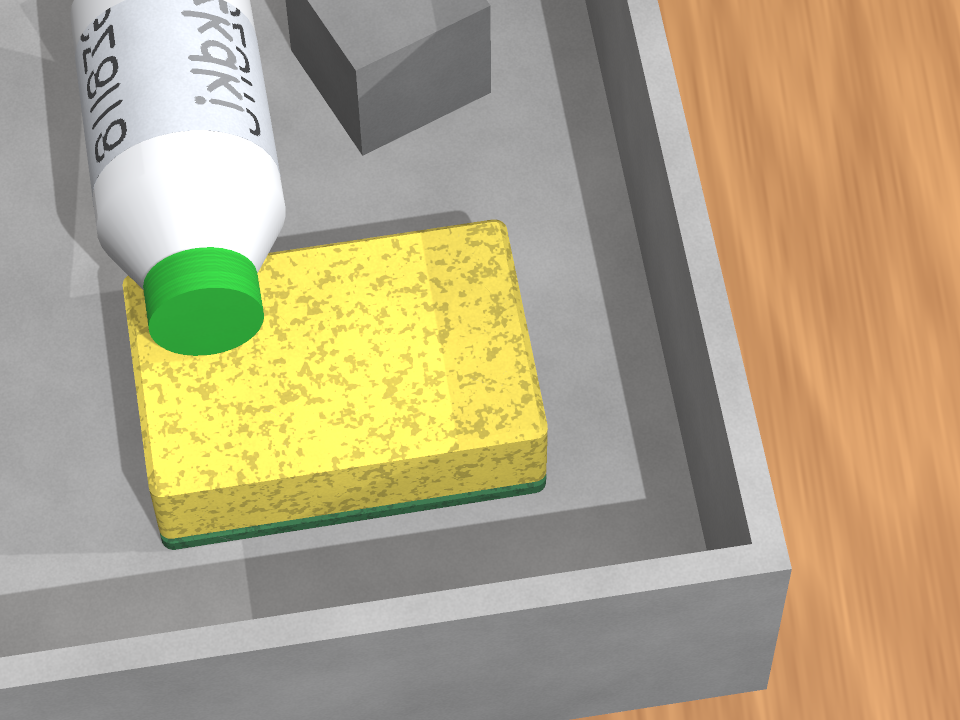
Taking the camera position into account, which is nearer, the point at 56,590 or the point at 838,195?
the point at 56,590

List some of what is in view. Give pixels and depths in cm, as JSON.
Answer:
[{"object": "sponge", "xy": [348, 392], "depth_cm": 75.3}]

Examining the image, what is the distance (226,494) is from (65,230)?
4.53 inches

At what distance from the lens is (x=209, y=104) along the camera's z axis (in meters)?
0.754

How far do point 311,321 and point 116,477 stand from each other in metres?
0.071

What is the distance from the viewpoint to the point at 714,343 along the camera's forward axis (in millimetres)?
717

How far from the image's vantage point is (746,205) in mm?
825

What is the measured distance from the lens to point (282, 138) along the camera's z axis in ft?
2.735

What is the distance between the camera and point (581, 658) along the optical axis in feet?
2.345

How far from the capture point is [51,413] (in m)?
0.791

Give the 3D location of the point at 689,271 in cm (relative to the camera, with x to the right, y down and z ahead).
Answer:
(5.3, -2.2, 72.8)

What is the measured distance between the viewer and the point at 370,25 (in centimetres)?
80.0

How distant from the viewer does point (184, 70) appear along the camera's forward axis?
0.759 meters

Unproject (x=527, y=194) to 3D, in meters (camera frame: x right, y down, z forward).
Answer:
(0.014, -0.047, 0.824)

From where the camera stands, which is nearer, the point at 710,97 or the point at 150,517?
the point at 150,517

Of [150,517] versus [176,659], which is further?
[150,517]

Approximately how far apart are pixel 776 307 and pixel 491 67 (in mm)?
113

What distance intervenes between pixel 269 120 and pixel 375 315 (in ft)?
0.199
